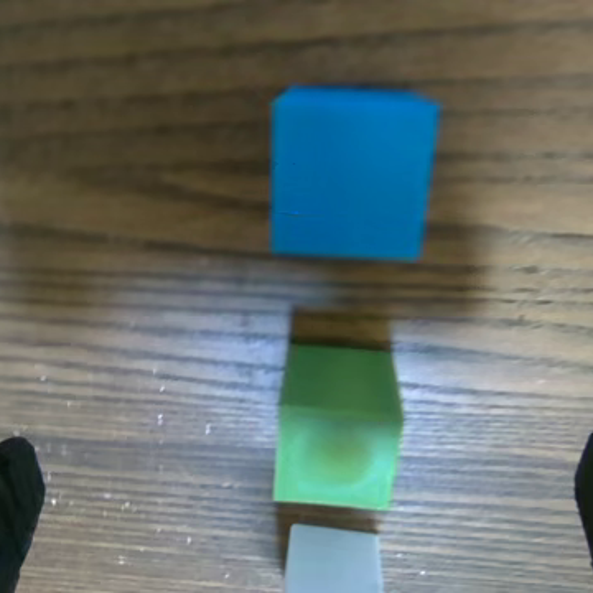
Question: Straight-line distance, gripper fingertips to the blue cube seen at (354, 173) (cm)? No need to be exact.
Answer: 5 centimetres.

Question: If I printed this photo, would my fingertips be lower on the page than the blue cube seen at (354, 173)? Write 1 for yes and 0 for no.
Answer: 1.

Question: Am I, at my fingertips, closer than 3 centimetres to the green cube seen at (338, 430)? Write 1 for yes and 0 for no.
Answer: 1

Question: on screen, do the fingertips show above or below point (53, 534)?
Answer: Above.

